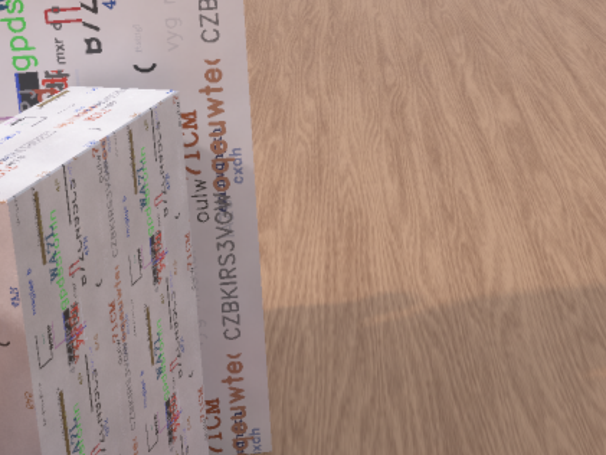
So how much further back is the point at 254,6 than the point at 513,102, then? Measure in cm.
Along the optical axis, the point at 254,6 lies beyond the point at 513,102 by 55.3 centimeters.
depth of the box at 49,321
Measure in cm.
The box at 49,321 appears at a camera distance of 52.5 centimeters.
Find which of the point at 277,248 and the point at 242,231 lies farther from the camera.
Of the two, the point at 277,248 and the point at 242,231, the farther is the point at 277,248.
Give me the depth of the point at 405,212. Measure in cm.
The image puts the point at 405,212 at a depth of 108.9 centimeters.
